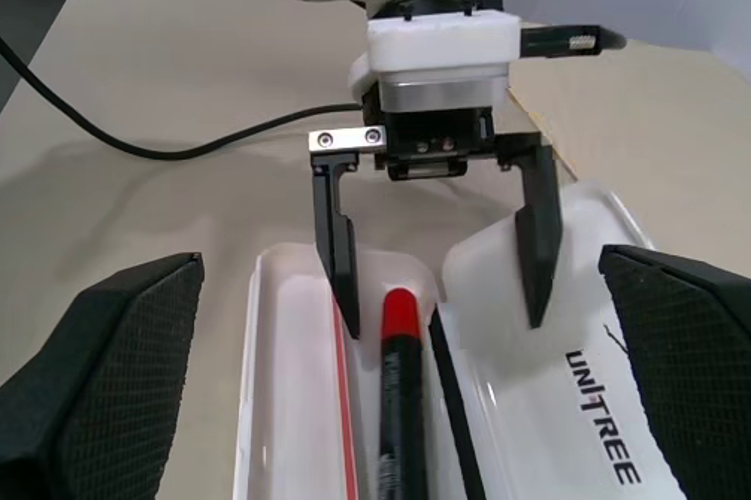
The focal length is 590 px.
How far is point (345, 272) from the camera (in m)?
0.238
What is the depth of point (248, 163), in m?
0.352
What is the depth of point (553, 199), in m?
0.230
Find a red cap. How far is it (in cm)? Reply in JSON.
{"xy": [399, 317], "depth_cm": 27.0}
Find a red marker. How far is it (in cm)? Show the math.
Position in the image: (402, 473)
Endpoints: (381, 435), (423, 435)
Size in the image = 423 − 381 = 42 px
True size ≈ 1.6 cm
Depth = focal length × true size / size in the image = 590 × 1.6 / 42 = 22.5 cm
